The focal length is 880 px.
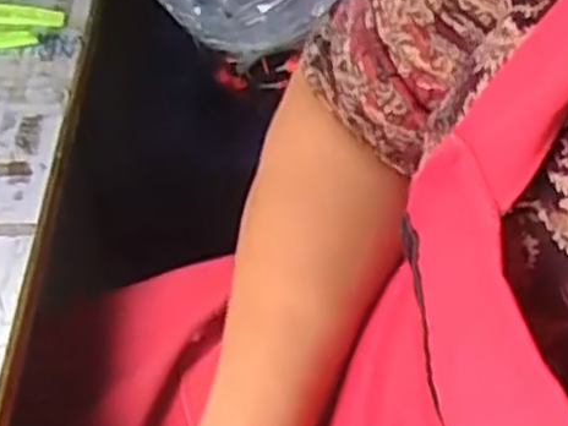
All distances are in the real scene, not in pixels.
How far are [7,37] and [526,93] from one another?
1.651 ft

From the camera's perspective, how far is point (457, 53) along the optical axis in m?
0.310

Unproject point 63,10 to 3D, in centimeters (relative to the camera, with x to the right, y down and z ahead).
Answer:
(-16.7, -15.4, 68.2)

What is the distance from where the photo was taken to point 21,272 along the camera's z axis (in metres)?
0.499

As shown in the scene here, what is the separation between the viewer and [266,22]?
2.316 ft

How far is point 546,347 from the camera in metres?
0.236

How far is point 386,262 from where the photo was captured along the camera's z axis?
38.9 centimetres

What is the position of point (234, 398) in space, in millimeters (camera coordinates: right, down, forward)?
(-20, 76, 366)

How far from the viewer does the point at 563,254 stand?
0.766 feet

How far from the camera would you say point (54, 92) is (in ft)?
2.002

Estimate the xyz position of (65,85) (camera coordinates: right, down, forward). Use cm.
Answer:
(-14.9, -8.8, 61.7)

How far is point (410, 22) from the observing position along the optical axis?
0.323 m

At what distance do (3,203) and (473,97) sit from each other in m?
0.361

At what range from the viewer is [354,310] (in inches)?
14.99
